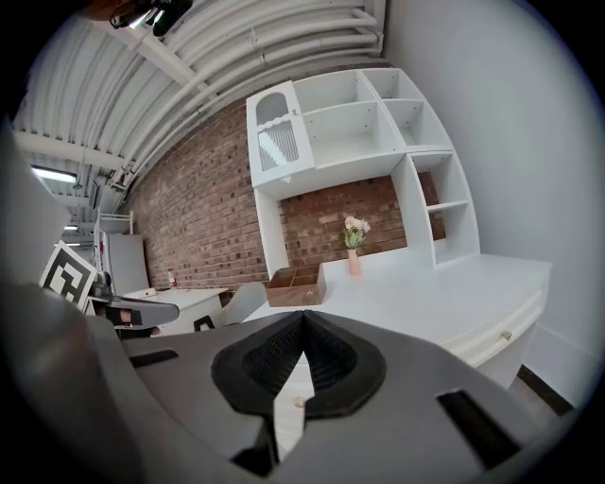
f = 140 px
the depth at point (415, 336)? 19.7 centimeters
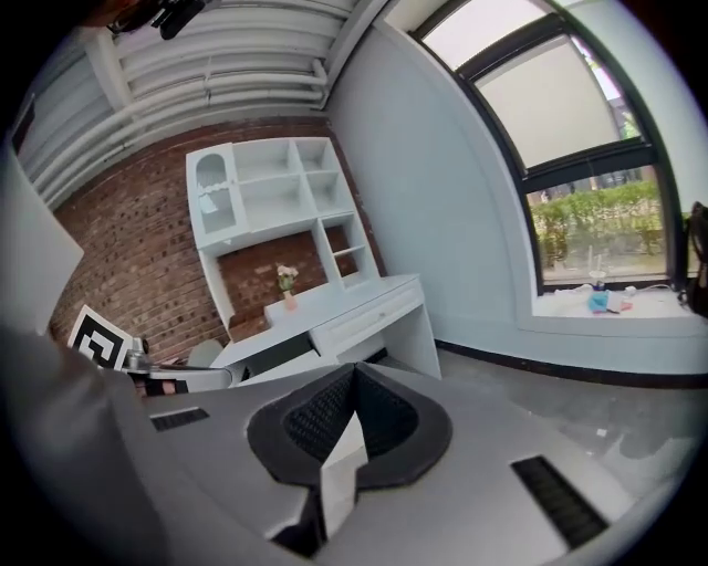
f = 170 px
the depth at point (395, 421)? 6.5 centimeters
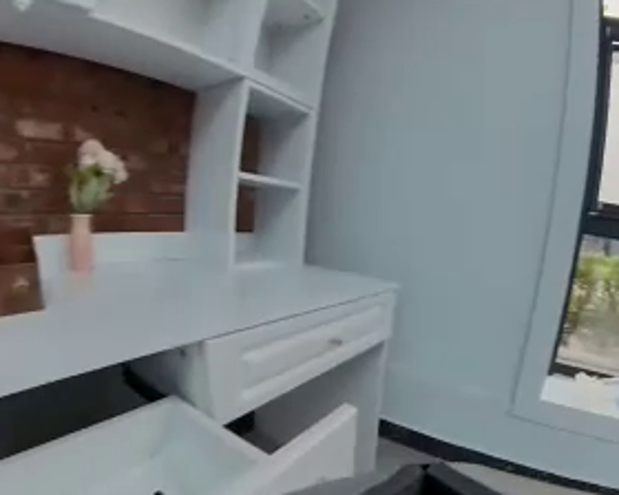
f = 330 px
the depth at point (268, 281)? 82.2 centimeters
